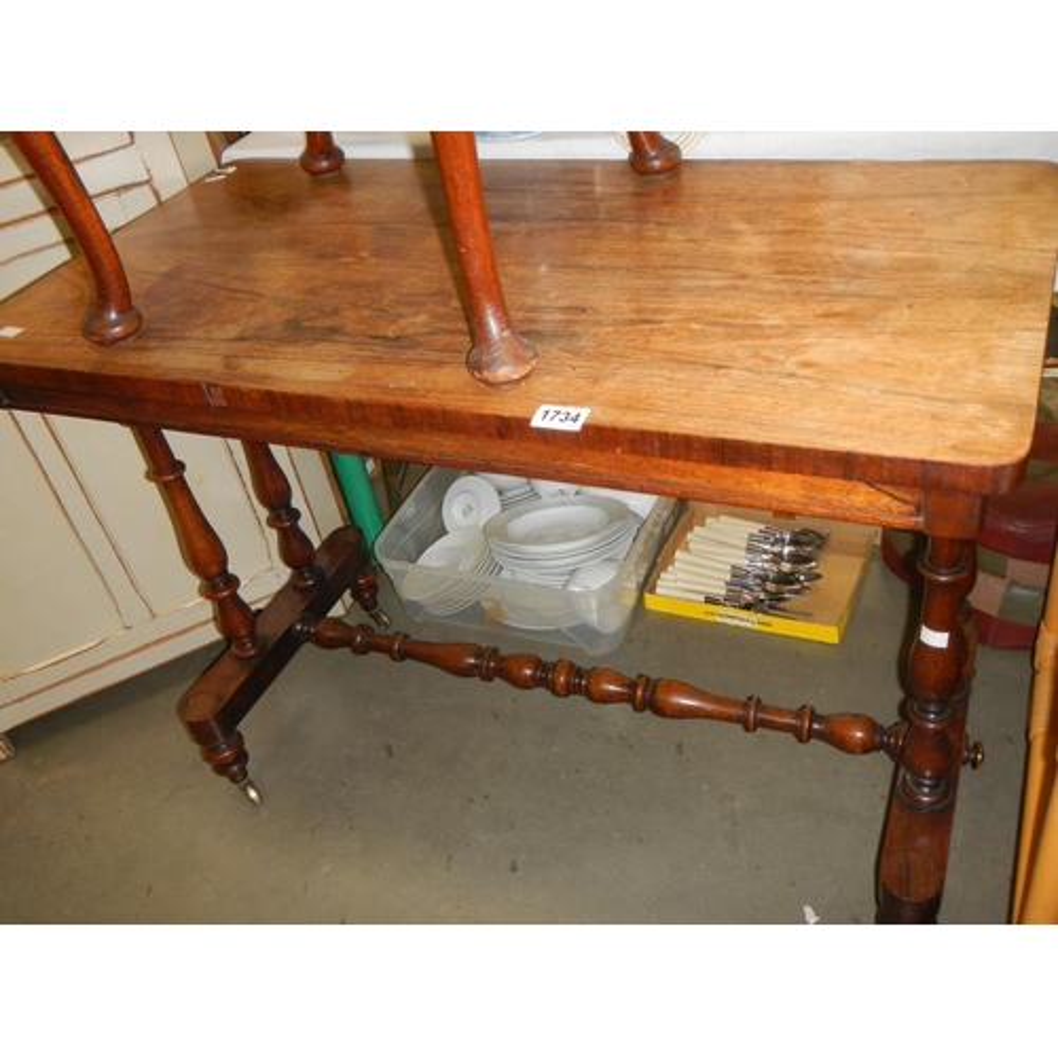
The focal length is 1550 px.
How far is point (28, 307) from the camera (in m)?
1.93
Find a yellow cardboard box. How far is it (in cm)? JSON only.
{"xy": [817, 602], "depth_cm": 236.4}
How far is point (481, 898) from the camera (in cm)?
209.0
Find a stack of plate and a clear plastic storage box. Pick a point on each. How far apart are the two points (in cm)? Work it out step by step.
Stack of plate: at (559, 536), depth ≈ 237.3 cm
Clear plastic storage box: at (500, 585), depth ≈ 231.7 cm
Difference in the image plane ≈ 11.5 cm
Depth difference = 237.3 - 231.7 = 5.6 cm
Total distance = √(difference in the image plane² + depth difference²) = √(11.5² + 5.6²) = 12.8 cm
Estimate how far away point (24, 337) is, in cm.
187.2
